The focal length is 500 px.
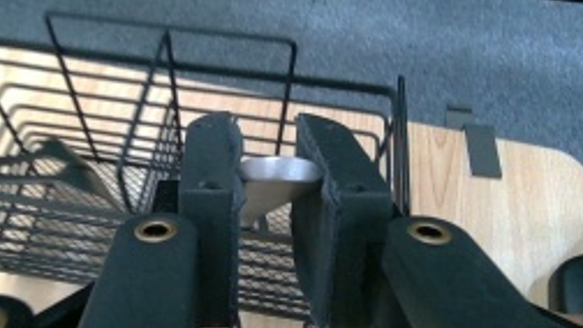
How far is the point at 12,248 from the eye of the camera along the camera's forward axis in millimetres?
284

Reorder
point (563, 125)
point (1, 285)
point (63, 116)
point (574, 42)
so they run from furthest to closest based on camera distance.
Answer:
point (574, 42)
point (563, 125)
point (63, 116)
point (1, 285)

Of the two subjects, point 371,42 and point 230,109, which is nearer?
point 230,109

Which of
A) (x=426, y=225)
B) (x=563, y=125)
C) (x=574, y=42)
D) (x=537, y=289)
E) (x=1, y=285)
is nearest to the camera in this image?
(x=426, y=225)

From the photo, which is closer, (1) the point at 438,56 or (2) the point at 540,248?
(2) the point at 540,248

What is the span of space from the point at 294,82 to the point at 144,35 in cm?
118.2

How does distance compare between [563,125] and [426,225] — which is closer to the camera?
[426,225]

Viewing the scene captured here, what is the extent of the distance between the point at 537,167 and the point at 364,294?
33.3 centimetres

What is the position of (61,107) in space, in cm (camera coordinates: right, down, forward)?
(-17.4, -4.3, 36.2)

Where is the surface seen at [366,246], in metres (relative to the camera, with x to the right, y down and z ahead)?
(0.012, 0.014, 0.087)

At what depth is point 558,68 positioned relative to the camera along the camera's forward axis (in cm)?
138.2

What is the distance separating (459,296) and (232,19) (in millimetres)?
1382

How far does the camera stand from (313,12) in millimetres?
1412

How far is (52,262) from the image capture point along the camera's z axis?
285 millimetres

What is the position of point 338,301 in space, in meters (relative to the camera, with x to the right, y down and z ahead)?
(0.008, 0.024, 0.090)

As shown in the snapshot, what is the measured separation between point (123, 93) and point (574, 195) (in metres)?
0.33

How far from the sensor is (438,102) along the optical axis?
127.9 cm

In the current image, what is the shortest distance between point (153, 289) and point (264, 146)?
0.29m

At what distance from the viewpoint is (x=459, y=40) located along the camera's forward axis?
1.40 metres

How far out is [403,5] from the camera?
4.780 ft

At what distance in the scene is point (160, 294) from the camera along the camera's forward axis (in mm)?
61

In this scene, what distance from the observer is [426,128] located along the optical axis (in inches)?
15.31

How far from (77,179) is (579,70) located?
4.708 feet
